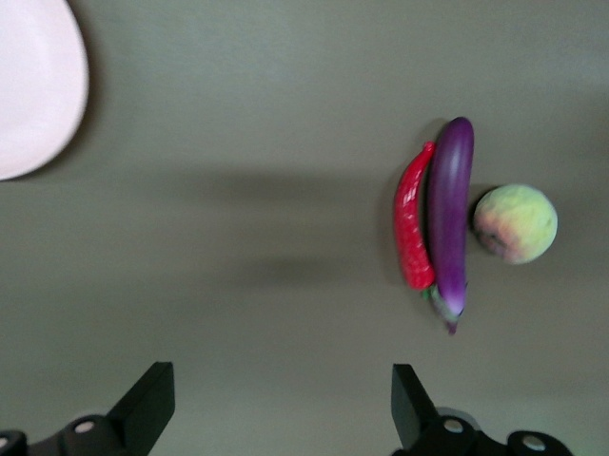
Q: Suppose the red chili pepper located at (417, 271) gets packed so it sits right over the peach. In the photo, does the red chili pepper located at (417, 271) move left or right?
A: right
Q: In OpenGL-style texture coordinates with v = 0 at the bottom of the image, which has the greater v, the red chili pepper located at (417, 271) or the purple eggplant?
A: the purple eggplant
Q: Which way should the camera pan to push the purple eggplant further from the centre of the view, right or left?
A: left
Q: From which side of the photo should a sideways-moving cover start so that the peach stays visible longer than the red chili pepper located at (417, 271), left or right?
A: left
